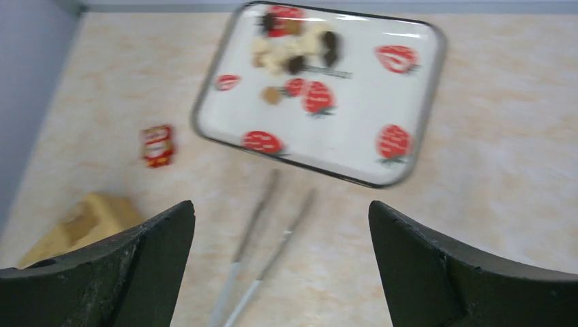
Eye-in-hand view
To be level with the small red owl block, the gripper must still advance 28.1cm.
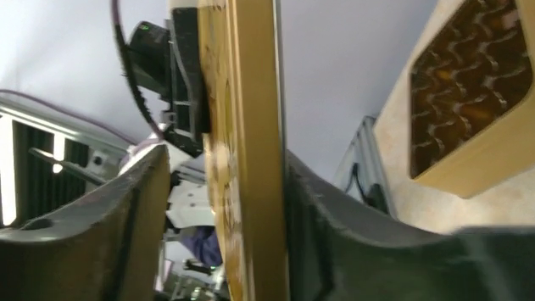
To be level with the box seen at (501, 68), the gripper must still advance 14.2cm.
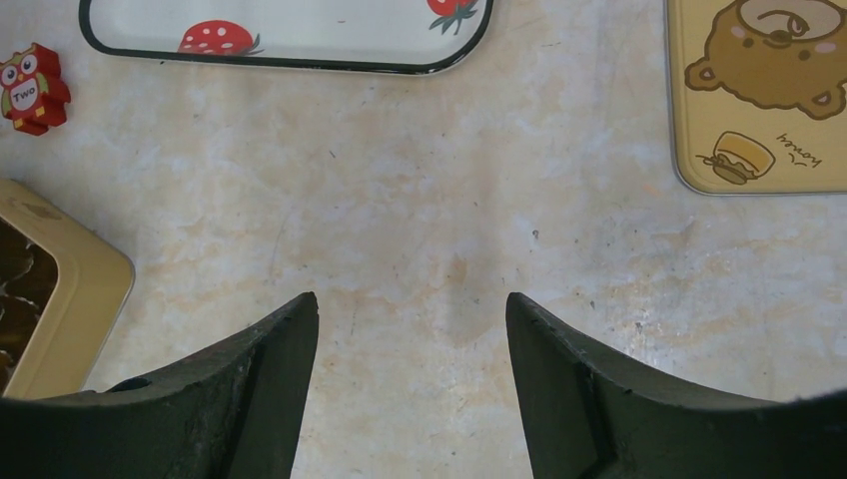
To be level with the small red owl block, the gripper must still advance 25.7cm.
